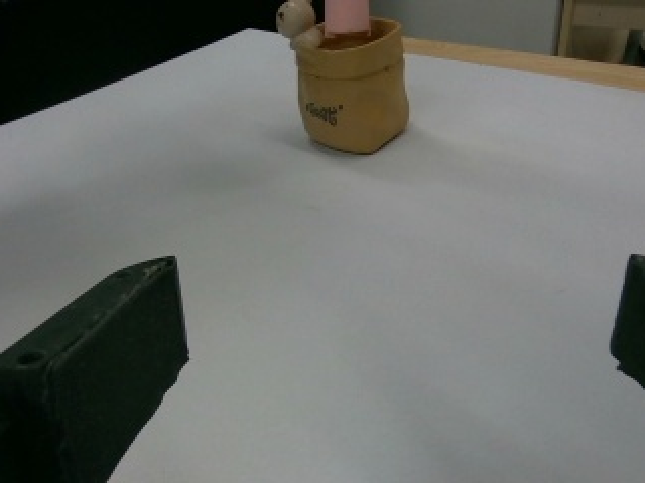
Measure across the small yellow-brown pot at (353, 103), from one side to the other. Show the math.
Actual span ~ 7.1 cm
Opposite edges: (348, 47), (358, 152)
Apparent span = sqrt((358 - 348)**2 + (152 - 47)**2) = 105 px
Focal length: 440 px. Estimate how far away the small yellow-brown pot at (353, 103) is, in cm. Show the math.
Depth = focal length * actual span / apparent span = 440 * 7.1 / 105 = 29.8 cm
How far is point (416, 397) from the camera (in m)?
0.17
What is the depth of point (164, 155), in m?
0.38
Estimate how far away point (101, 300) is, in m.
0.07
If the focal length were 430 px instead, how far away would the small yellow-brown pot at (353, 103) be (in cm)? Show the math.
Depth = focal length * actual span / apparent span = 430 * 7.1 / 105 = 29.1 cm
